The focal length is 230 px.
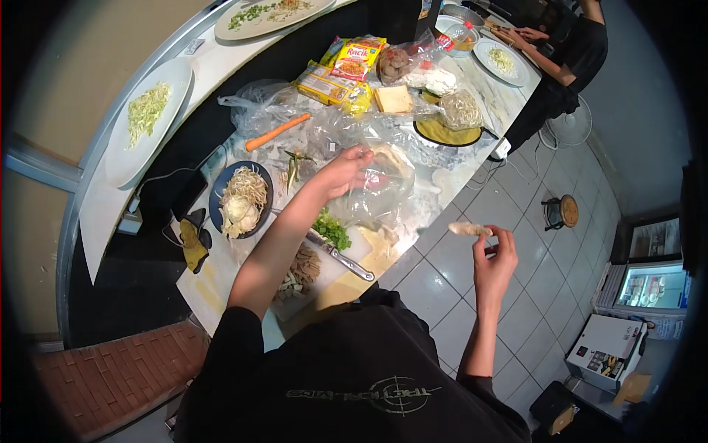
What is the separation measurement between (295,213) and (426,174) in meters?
0.359

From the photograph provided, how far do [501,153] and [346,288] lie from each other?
2.393ft

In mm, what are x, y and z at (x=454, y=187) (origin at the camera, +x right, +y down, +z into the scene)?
(267, -82, 539)

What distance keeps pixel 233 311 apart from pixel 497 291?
0.413 metres

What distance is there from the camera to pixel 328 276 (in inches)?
20.56

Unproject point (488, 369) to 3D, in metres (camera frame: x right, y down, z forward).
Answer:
(0.260, 0.282, 0.298)

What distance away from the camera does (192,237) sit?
526mm

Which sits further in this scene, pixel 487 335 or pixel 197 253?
pixel 197 253

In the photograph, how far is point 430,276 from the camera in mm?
1345

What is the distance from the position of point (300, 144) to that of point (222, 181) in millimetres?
232

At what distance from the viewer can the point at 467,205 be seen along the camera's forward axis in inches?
53.98

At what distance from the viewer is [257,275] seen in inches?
12.09

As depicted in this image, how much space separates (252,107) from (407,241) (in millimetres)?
518

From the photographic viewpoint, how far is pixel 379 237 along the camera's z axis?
534mm

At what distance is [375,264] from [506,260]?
299 millimetres

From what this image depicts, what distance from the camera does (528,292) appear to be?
126.9 cm

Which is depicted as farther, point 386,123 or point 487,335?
point 386,123

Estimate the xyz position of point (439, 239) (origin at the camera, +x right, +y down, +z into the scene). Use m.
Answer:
(0.569, 0.132, 1.369)

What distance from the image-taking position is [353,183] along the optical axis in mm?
415

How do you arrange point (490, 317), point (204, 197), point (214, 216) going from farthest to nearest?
point (204, 197), point (214, 216), point (490, 317)

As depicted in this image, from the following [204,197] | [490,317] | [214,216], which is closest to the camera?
[490,317]

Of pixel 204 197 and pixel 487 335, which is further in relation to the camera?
pixel 204 197

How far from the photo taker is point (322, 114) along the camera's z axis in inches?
22.56
